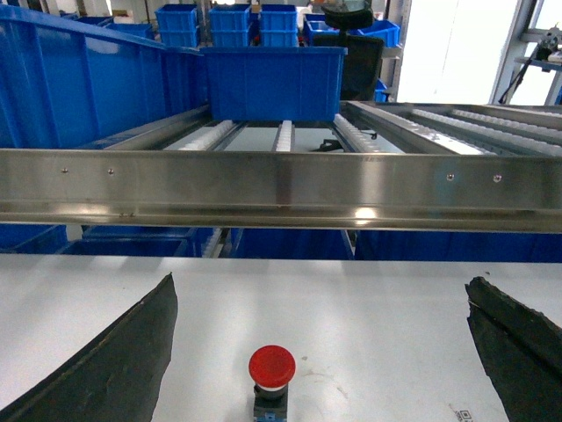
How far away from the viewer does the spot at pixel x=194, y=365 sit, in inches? Roughly 14 inches.
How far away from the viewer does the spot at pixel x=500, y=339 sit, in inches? Roughly 3 inches.
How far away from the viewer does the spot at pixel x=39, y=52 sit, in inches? Roughly 16 inches.
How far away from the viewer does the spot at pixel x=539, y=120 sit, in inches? Roughly 37 inches.
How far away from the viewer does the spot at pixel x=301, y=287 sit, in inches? Roughly 18 inches.
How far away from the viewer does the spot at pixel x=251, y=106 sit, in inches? Roughly 35 inches.
